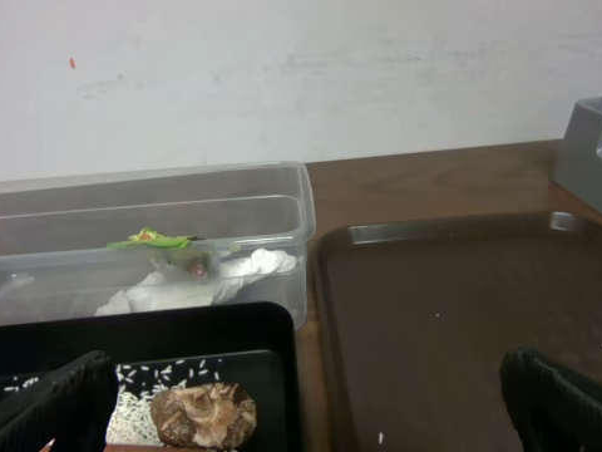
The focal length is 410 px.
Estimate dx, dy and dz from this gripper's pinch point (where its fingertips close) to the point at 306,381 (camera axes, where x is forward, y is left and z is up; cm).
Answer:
(18.8, -0.3, -7.4)

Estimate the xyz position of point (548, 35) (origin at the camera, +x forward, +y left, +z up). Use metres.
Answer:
(0.568, -0.353, 0.271)

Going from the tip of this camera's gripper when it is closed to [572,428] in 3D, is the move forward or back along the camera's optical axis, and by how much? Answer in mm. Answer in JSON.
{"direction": "back", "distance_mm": 24}

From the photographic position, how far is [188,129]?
0.581 meters

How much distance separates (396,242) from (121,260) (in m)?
0.264

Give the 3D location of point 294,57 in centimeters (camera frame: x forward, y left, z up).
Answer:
(54.6, 0.9, 22.6)

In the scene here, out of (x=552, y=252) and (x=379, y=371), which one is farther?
(x=552, y=252)

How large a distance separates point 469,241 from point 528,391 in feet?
1.167

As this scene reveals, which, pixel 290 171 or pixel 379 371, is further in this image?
pixel 290 171

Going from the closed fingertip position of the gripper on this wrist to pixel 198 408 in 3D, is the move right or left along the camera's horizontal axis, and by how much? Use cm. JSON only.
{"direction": "left", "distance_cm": 6.4}

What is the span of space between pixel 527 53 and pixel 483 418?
21.12 inches

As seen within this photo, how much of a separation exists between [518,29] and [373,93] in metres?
0.220

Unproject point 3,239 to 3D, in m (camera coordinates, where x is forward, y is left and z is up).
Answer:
(0.411, 0.298, -0.013)

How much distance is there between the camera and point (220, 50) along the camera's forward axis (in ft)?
1.747

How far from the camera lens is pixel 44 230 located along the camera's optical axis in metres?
0.416

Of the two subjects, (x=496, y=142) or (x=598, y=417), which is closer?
(x=598, y=417)

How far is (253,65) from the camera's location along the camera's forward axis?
0.547 meters

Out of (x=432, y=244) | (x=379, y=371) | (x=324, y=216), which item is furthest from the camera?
(x=324, y=216)

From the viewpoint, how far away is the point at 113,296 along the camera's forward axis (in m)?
0.304

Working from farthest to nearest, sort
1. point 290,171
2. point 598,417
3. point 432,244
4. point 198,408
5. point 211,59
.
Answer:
point 211,59 → point 432,244 → point 290,171 → point 198,408 → point 598,417

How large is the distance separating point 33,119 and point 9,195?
0.674 ft

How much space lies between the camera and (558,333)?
0.306 m

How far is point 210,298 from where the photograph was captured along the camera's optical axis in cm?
31.0

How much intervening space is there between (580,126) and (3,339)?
0.610 metres

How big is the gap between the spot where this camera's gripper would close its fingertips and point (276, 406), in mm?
195

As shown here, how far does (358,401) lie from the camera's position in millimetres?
268

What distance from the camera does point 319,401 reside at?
0.881ft
